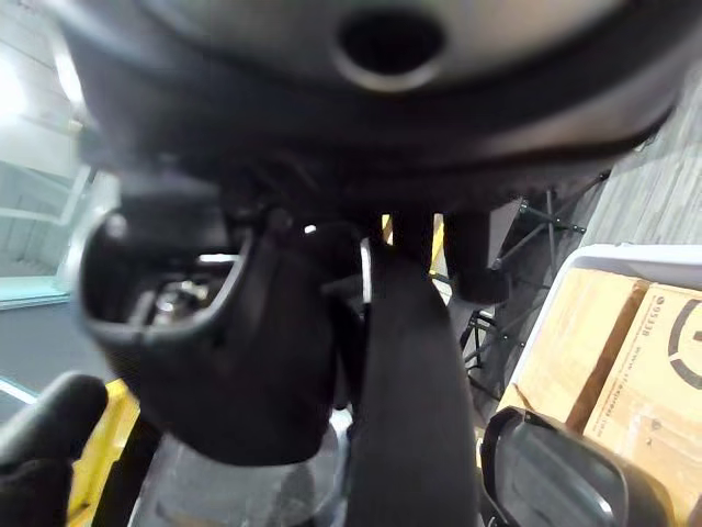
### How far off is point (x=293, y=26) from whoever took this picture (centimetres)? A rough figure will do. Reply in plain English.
Looking through the camera, point (x=293, y=26) is about 4 centimetres away.

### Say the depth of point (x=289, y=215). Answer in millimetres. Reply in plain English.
Point (x=289, y=215) is at a depth of 64 millimetres.

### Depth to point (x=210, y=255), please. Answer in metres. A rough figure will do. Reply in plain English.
Point (x=210, y=255) lies at roughly 0.06 metres from the camera.

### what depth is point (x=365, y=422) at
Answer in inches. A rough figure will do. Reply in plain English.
From where the picture was taken, point (x=365, y=422) is about 2 inches away.

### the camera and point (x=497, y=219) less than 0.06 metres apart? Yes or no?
no

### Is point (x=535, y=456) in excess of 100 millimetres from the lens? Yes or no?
yes

